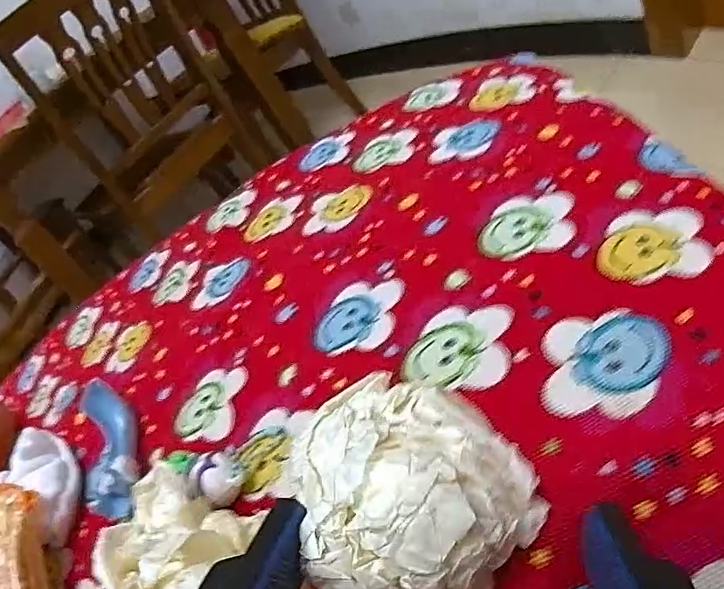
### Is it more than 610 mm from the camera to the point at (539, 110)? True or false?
False

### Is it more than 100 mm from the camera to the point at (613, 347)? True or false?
True

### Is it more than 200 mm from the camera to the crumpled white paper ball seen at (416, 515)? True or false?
False

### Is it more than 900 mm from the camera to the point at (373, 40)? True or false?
True

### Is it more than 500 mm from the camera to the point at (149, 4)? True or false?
True

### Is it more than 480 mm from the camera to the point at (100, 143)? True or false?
True

